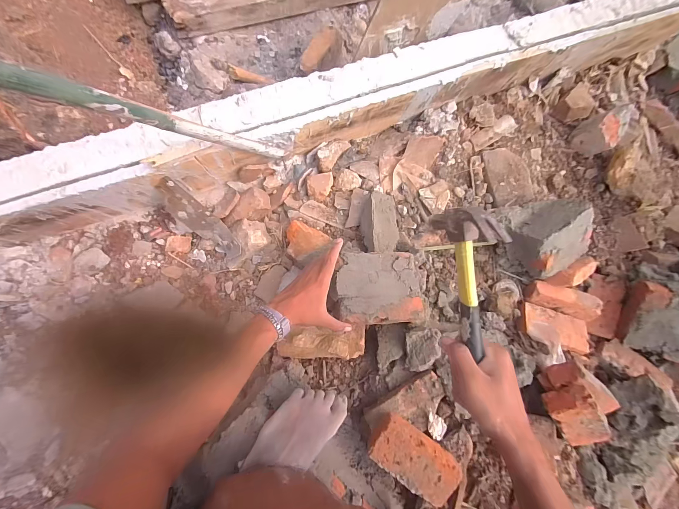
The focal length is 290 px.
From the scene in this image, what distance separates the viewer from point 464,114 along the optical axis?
0.787 m

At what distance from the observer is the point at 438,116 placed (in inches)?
29.35

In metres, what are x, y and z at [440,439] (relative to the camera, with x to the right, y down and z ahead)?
(0.194, 0.355, 0.561)

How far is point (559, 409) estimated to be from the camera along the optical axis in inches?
20.52

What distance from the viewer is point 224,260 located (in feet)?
2.345

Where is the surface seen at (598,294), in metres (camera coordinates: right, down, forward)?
(0.677, 0.105, 0.763)

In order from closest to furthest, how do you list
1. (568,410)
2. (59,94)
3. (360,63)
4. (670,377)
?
(59,94) < (568,410) < (360,63) < (670,377)

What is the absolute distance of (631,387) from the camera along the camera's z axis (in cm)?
66.5

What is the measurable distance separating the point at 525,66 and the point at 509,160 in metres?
0.221

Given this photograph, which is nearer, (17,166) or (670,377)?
(17,166)

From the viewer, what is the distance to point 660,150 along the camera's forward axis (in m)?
0.935

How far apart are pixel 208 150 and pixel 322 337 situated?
1.462 feet

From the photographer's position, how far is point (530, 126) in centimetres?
79.2

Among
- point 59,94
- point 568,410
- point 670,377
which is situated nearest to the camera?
point 59,94

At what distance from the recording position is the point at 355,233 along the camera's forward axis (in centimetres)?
71.0

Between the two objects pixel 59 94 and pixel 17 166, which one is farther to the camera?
pixel 17 166

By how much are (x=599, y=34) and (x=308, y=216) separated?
0.807m

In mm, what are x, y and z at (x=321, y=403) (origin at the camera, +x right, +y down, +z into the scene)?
(-32, 270, 529)

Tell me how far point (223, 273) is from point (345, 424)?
1.429 ft

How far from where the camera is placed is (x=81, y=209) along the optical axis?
61.8cm

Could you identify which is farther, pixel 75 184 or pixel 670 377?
pixel 670 377

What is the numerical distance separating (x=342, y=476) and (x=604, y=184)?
0.941m

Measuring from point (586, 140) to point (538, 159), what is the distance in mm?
118
